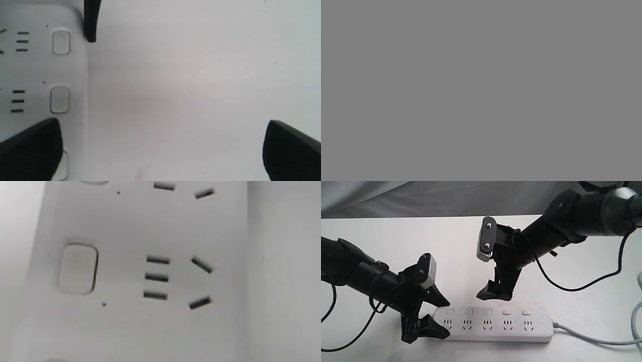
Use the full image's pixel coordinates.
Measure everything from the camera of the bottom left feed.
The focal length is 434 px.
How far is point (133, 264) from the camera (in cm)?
12.8
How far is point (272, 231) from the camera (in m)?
0.182
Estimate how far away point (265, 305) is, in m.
0.169
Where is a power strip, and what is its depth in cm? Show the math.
Location: (130, 333)
Edge pixels: (14, 334), (246, 337)
Size in pixels = √((246 − 14)² + (337 − 334)²) = 232 px
Actual size ≈ 6.5 cm
Distance from the camera = focal length × actual size ÷ size in pixels = 434 × 6.5 ÷ 232 = 12.2 cm
